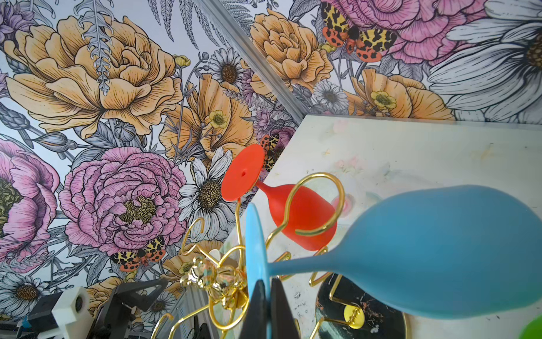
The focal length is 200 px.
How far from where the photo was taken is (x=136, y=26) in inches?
20.53

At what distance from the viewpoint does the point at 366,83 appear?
1.607 feet

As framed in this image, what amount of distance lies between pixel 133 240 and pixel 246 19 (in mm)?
727

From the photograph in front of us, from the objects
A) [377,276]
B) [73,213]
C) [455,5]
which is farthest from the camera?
[73,213]

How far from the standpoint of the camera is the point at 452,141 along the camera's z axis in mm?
386

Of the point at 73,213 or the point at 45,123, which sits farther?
the point at 73,213

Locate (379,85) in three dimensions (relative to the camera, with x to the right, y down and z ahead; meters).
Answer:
(0.252, -0.182, 0.472)

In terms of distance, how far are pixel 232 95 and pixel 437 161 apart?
1.927 ft

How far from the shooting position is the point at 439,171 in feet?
1.235

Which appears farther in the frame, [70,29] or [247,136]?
[247,136]

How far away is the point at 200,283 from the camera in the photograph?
16.1 cm

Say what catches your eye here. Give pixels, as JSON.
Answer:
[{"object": "tilted blue wine glass", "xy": [434, 253]}]

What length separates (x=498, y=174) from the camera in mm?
318

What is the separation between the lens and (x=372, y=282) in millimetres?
110

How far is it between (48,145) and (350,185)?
757 millimetres

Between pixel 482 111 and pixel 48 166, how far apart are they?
965 millimetres

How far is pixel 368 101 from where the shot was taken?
1.774ft

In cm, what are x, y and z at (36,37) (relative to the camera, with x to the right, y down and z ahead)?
(-51.8, -27.4, 44.3)
